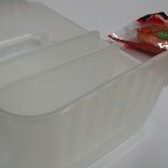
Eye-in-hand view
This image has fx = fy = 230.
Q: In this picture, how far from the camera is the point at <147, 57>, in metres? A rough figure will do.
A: About 0.32 metres
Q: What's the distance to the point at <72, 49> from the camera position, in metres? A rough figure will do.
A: About 0.22 metres
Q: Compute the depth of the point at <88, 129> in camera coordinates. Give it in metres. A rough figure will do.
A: About 0.14 metres
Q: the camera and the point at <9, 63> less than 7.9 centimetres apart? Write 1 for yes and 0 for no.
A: 0
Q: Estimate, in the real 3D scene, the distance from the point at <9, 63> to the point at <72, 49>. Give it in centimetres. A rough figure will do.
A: About 6 centimetres
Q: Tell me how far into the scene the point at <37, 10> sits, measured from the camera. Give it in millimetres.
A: About 309 millimetres
